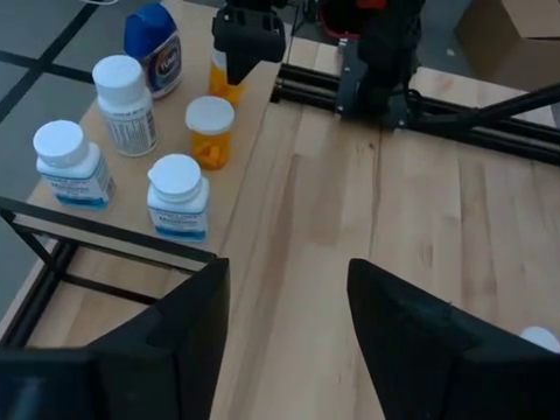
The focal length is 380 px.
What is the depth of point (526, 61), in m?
1.872
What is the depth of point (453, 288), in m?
0.525
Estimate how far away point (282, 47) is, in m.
0.295
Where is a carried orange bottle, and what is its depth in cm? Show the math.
Pixel: (209, 112)
Edges: (210, 96), (210, 169)
Apparent span = 169 - 96 = 73 px
True span ≈ 7.5 cm
Depth = focal length * true span / apparent span = 380 * 7.5 / 73 = 39.0 cm
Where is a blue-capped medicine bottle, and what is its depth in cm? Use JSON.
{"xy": [149, 39], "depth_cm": 38.2}
